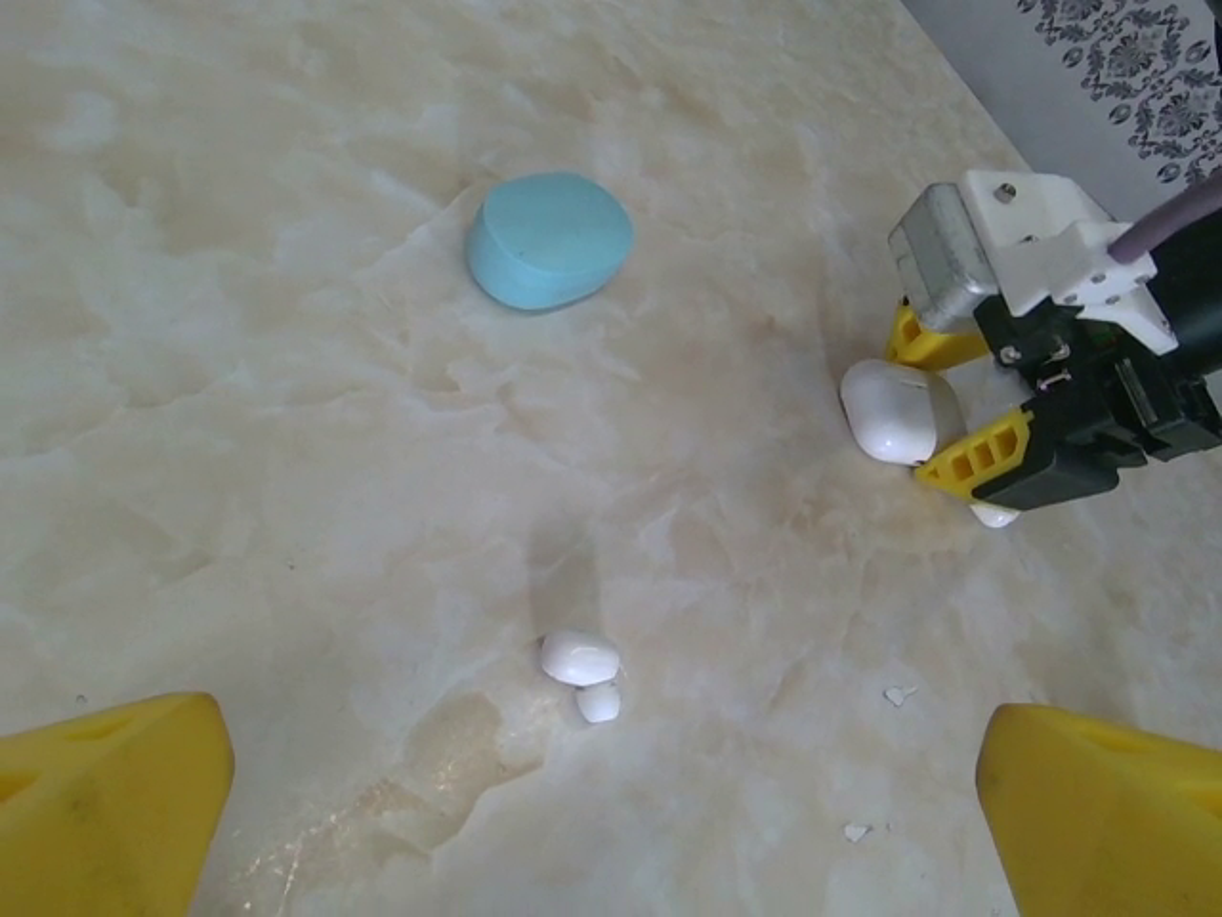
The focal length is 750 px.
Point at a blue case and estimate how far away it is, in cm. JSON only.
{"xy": [548, 237], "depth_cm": 24.3}
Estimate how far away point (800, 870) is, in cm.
21.2
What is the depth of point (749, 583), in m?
0.25
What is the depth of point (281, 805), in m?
0.16
